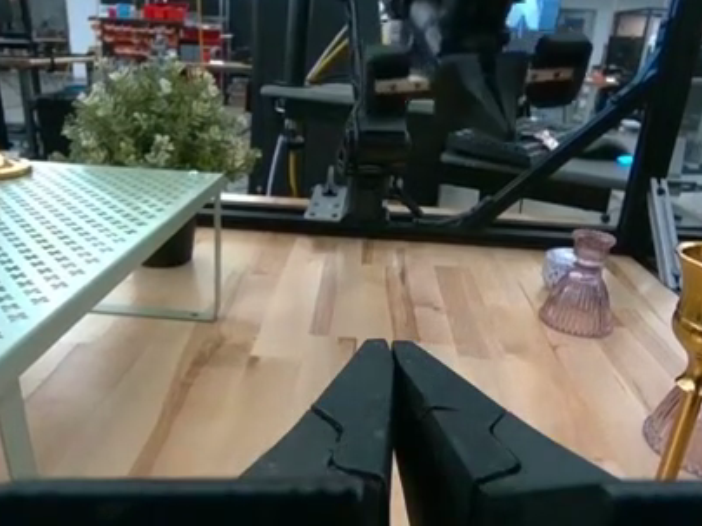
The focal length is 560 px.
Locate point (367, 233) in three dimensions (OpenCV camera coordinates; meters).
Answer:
(0.021, -0.039, 0.735)

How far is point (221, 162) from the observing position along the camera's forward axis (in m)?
0.604

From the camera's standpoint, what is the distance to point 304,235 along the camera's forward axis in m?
0.726

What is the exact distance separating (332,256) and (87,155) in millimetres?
286

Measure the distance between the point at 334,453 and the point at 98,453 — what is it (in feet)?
1.126

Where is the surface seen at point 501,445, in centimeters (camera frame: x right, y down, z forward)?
(1.7, 2.1, 6.6)

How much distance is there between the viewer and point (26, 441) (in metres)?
0.212

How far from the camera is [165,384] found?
42.1 cm

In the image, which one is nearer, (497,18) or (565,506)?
(565,506)

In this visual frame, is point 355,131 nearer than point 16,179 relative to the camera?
No

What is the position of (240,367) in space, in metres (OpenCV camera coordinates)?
(-0.089, 0.083, 0.449)

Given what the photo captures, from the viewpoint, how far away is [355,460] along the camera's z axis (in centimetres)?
6.2

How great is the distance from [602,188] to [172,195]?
27.56 inches

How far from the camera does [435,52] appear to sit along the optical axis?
1.518ft

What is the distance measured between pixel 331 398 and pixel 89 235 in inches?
11.10

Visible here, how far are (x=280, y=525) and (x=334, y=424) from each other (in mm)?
36

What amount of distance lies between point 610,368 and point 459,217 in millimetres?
319

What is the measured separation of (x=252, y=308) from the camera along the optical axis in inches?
21.22

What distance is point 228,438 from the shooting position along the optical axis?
1.220 ft

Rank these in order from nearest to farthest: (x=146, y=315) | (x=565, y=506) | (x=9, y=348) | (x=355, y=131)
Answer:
(x=565, y=506), (x=9, y=348), (x=146, y=315), (x=355, y=131)

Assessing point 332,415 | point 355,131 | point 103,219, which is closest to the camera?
point 332,415

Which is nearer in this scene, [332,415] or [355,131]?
[332,415]

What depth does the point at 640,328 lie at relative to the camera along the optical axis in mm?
557
